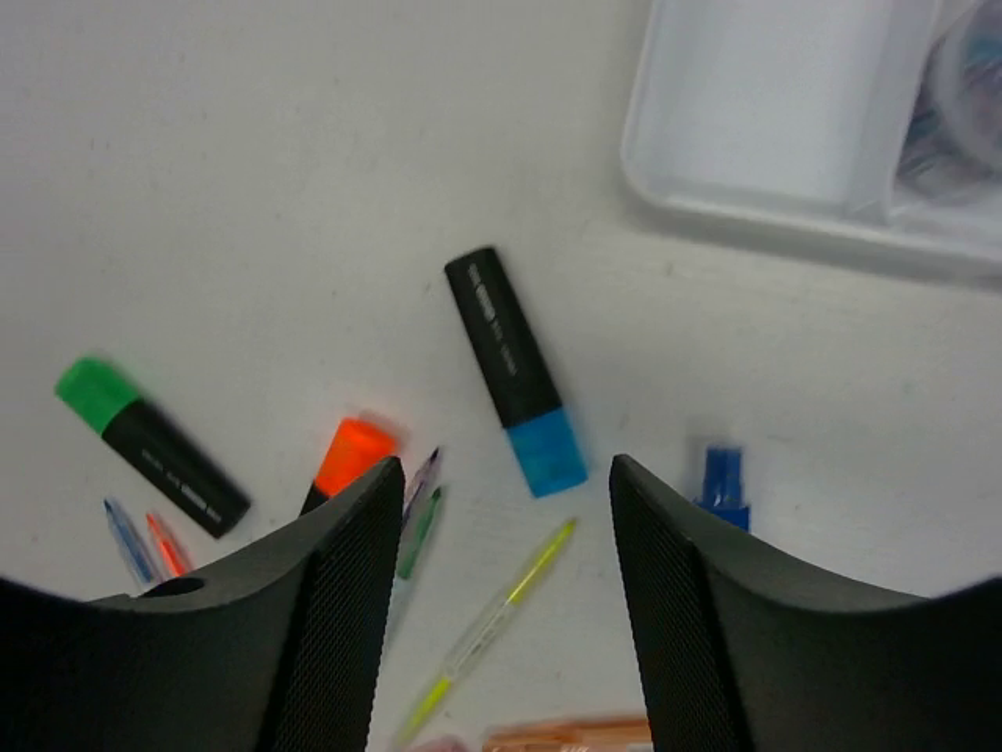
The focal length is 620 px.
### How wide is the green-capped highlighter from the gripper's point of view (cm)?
About 2.5 cm

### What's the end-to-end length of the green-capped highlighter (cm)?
About 10.5 cm

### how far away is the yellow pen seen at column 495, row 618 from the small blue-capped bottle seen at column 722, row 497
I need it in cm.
About 11.5 cm

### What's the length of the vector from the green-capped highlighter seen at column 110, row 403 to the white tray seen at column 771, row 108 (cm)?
About 31.0 cm

